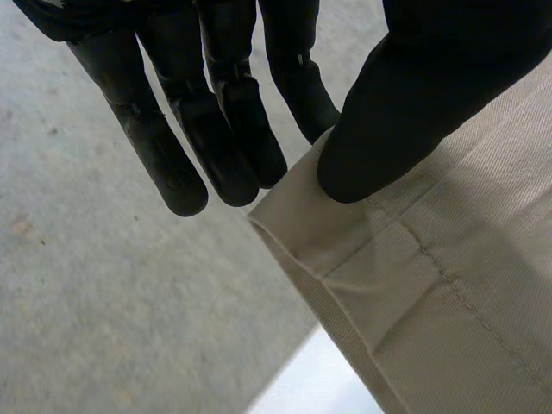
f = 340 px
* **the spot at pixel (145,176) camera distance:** 51.0 cm
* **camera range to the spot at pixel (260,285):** 53.2 cm
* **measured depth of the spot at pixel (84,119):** 50.0 cm
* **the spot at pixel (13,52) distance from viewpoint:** 48.9 cm
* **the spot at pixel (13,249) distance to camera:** 44.9 cm
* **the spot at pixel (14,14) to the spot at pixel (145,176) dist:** 30.4 cm
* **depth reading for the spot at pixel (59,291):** 45.6 cm
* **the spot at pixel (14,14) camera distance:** 49.7 cm
